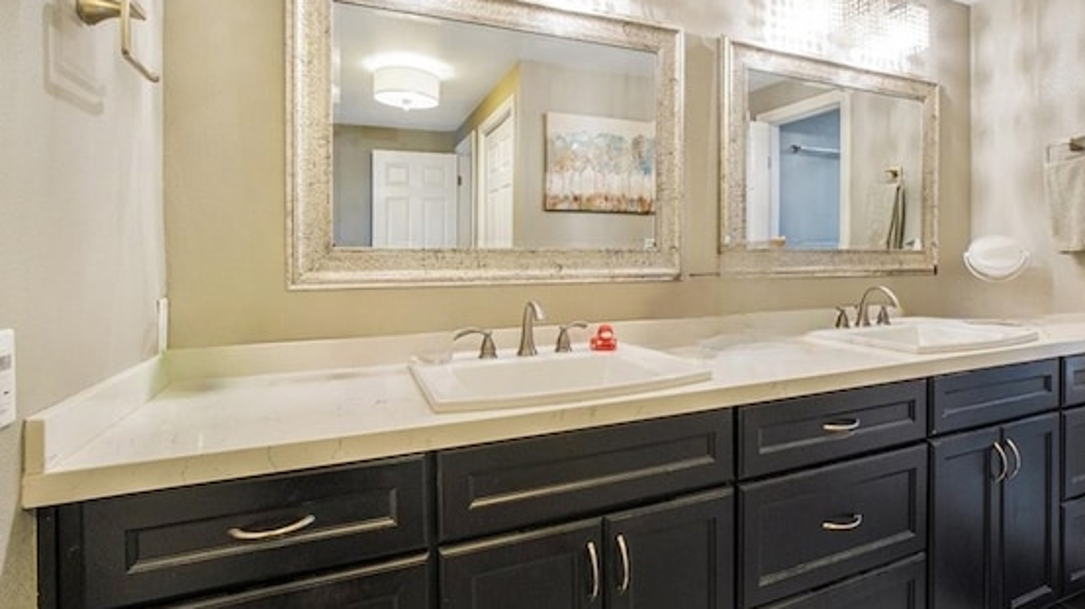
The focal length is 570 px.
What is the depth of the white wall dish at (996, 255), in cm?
236.9
